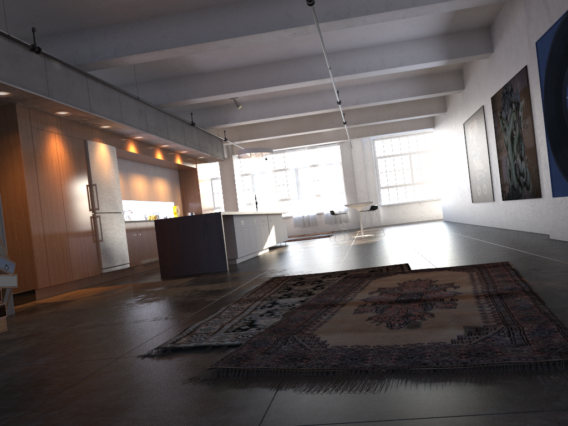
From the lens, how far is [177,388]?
87.2 inches

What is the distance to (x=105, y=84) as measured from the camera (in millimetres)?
8220

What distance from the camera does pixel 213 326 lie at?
3370mm

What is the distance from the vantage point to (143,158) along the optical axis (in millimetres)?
10972

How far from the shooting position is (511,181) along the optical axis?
9.28 m

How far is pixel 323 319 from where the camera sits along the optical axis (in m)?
3.22

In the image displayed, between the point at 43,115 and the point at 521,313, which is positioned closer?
the point at 521,313

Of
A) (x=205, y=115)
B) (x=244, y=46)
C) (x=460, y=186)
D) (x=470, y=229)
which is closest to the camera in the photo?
(x=244, y=46)

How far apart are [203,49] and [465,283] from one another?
18.4 ft

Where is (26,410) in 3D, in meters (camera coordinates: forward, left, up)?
(2.15, 1.21, -0.82)

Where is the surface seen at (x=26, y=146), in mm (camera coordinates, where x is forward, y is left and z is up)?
(6837, 3871, 1080)

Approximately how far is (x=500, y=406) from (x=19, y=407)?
201 cm

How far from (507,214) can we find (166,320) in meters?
7.86

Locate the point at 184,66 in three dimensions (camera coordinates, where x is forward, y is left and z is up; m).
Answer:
(9.76, 2.40, 3.12)

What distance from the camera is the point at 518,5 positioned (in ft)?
25.8

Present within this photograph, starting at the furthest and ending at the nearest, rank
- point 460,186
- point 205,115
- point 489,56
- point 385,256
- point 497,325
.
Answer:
point 460,186 → point 205,115 → point 489,56 → point 385,256 → point 497,325

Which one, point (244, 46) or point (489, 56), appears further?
point (489, 56)

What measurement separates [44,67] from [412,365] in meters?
6.62

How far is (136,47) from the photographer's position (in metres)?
7.46

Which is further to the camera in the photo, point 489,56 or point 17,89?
point 489,56

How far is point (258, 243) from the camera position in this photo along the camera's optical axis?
35.6ft

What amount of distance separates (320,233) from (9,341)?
16.2m

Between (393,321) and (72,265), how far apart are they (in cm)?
624
